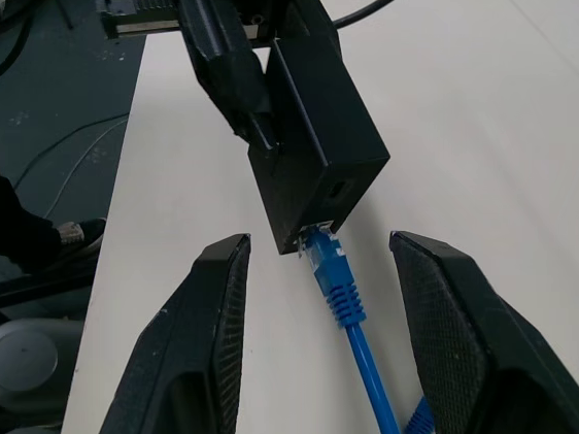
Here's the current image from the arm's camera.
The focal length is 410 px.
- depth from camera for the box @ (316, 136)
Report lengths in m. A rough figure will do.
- From the look of it, the box @ (316, 136) is 0.10 m from the camera.
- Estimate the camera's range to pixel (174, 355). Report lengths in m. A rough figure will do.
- From where the picture was taken, pixel (174, 355) is about 0.06 m away.
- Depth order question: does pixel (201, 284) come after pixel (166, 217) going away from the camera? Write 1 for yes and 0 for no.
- 0
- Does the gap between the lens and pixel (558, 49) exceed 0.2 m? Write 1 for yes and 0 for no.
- 1
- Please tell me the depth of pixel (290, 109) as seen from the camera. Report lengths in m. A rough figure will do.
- Pixel (290, 109) has a depth from the camera of 0.11 m.
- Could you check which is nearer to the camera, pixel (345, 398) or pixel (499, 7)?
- Looking at pixel (345, 398) and pixel (499, 7), what sits nearer the lens is pixel (345, 398).
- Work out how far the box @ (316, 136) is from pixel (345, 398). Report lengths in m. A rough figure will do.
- The box @ (316, 136) and pixel (345, 398) sit about 0.16 m from each other.
